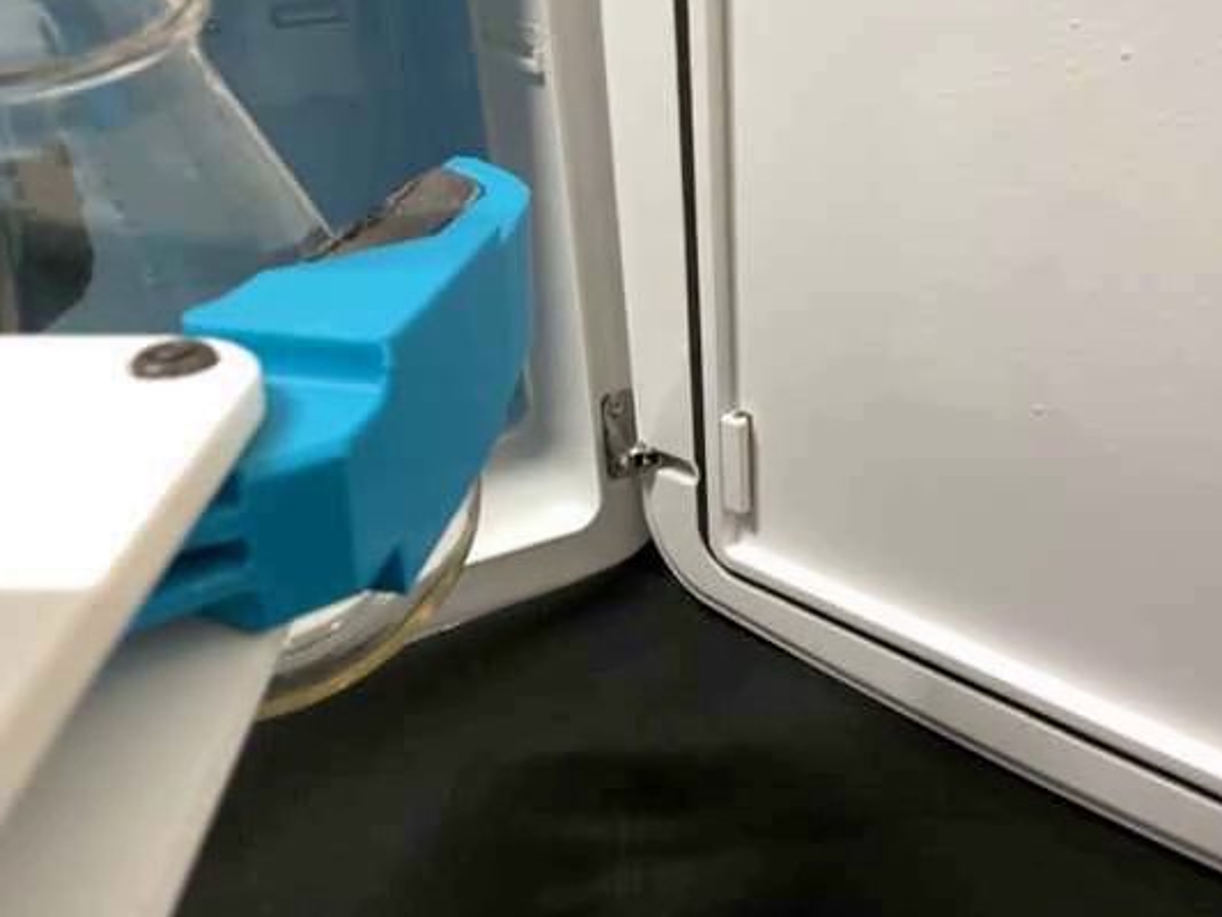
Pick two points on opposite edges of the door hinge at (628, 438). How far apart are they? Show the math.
Physical span ≈ 2.9 cm
Edge pixels: (616, 391), (638, 473)
Span in the image = √((638 - 616)² + (473 - 391)²) = 85 px
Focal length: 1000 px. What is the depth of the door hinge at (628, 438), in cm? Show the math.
Distance = focal length · physical span / span in the image = 1000 · 2.9 / 85 = 34.1 cm
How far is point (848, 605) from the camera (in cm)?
30.1
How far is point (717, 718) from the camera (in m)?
0.314
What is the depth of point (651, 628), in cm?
35.1
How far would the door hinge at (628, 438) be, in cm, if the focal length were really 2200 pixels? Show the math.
Distance = focal length · physical span / span in the image = 2200 · 2.9 / 85 = 75.1 cm
